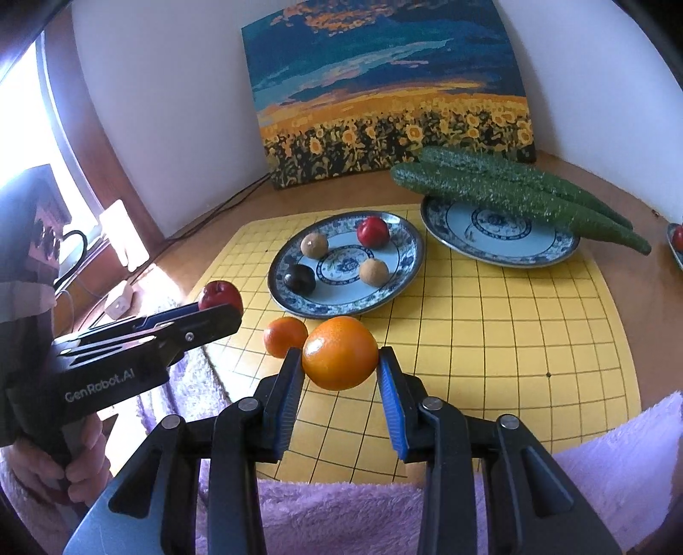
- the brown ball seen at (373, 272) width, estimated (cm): 2.4
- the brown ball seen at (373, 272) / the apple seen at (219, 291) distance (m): 0.114
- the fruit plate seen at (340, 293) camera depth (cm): 22.2
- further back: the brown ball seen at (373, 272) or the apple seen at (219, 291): brown ball
